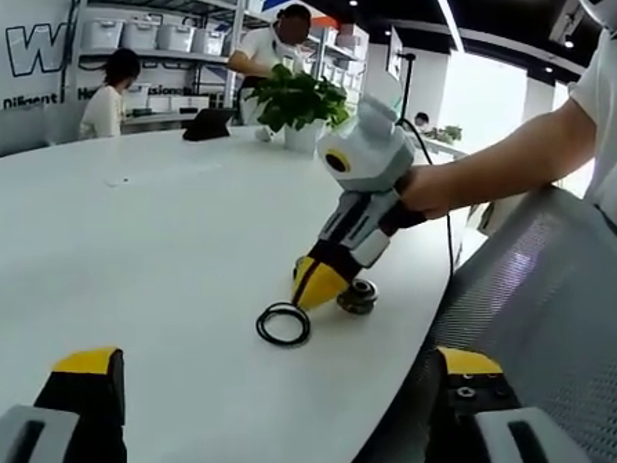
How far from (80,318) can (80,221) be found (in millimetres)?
222

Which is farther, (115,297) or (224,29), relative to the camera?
(224,29)

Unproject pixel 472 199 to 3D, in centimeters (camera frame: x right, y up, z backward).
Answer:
(18.2, 3.3, -28.6)

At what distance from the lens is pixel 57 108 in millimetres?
1273

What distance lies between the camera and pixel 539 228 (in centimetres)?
26.9

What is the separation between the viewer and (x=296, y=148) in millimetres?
1008

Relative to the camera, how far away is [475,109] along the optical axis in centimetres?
440.2

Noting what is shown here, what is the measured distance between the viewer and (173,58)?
6.948 ft

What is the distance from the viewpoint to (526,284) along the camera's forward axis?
9.34 inches

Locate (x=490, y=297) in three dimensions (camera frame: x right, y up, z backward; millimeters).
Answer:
(216, -79, -291)

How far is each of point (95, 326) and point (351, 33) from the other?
17.321ft

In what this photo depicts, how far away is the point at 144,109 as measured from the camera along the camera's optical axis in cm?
204.4

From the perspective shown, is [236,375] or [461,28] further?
[461,28]

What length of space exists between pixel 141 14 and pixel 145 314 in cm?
304.0

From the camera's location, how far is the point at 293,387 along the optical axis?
19.8 centimetres

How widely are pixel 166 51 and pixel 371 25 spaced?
4413mm

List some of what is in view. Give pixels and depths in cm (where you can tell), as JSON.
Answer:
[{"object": "wheel", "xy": [358, 295], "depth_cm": 28.8}, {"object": "rings", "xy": [283, 326]}, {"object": "potted plant", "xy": [296, 101], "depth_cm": 90.0}]

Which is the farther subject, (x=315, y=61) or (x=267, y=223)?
(x=315, y=61)
